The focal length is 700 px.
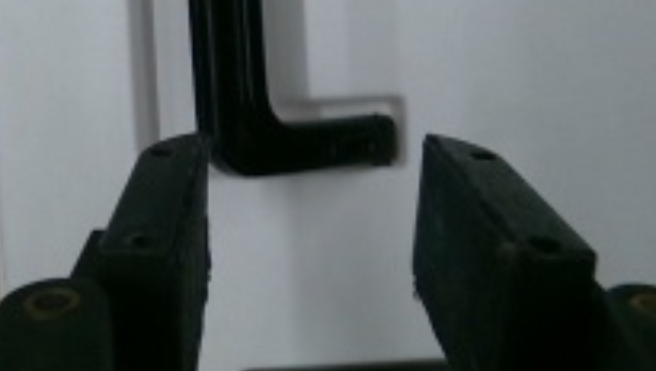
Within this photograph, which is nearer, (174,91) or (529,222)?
(529,222)

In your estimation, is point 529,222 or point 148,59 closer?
point 529,222

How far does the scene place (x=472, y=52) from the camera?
6.09 inches

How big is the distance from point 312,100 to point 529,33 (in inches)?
1.97

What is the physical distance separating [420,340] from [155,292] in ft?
0.333

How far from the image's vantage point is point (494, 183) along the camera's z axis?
3.46 inches

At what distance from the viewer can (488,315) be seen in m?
0.080

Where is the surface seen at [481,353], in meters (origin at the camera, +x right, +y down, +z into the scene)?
(0.017, 0.019, 0.082)

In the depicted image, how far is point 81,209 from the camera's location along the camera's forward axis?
15.4cm

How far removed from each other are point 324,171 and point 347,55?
26mm

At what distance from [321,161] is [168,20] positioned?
4.6 centimetres

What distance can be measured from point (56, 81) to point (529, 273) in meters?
0.115

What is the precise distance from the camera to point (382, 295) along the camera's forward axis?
0.527 feet

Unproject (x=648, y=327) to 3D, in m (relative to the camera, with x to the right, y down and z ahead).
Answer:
(0.029, 0.013, 0.069)

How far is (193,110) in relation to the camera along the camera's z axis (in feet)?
0.490

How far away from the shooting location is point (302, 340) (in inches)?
6.32

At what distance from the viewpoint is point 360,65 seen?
0.155 meters

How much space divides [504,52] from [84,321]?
0.387 ft

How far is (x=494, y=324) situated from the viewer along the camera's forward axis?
0.256 feet

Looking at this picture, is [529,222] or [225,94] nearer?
[529,222]

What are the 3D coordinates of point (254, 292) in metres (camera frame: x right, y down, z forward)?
(-0.017, 0.024, 0.158)
